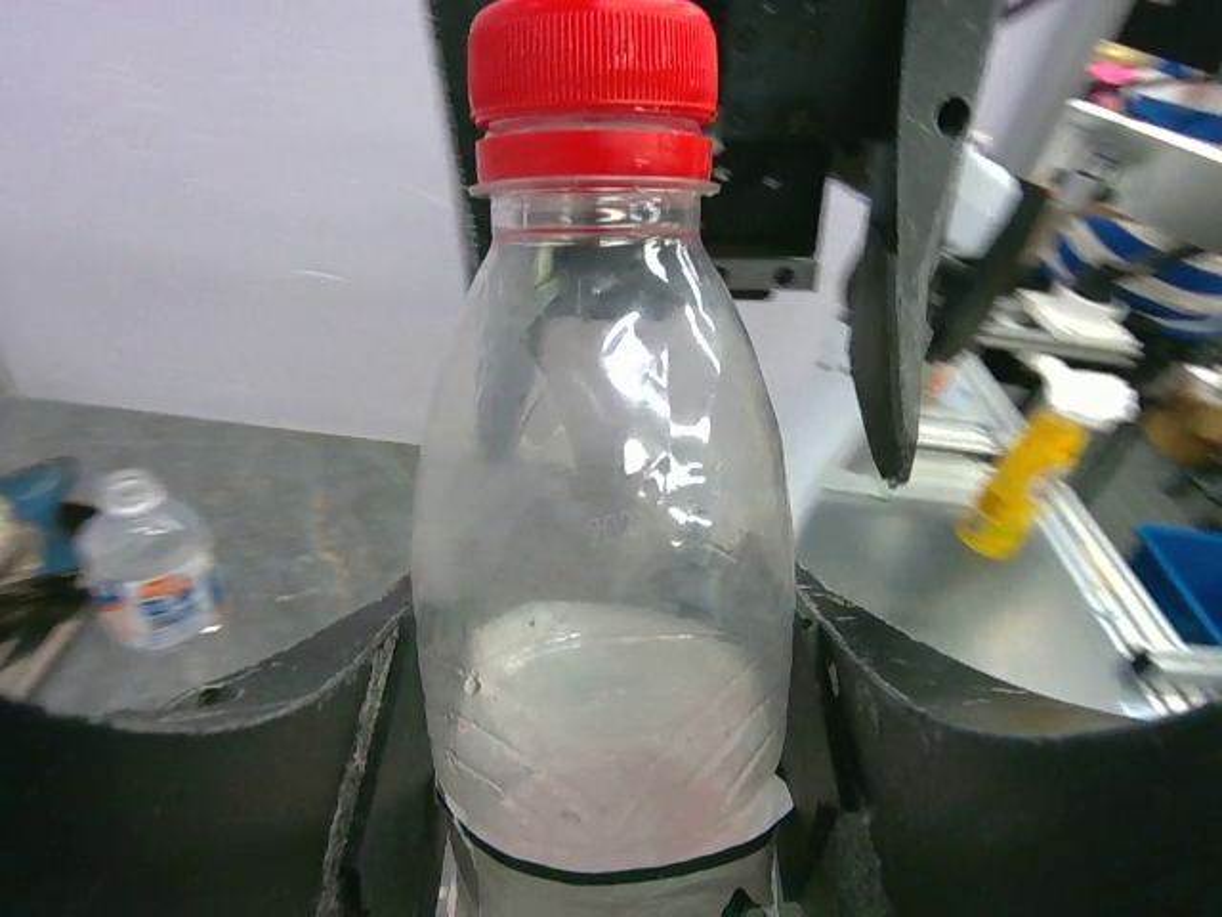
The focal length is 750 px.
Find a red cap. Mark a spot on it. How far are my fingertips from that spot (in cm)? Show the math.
Where the fingertips would meet: at (614, 555), depth ≈ 14.9 cm
Red cap: at (569, 62), depth ≈ 8.1 cm
Ahead = object depth - fingertip depth = 8.1 - 14.9 = -6.8 cm
Right of the fingertips ≈ -0.4 cm
Down from the fingertips ≈ -6.2 cm
Straight-line distance = √(ahead² + right² + down²) = √((-6.8)² + (-0.4)² + (-6.2)²) = 9.2 cm
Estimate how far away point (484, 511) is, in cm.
9.2
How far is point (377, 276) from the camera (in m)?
0.766
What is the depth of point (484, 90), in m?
0.086
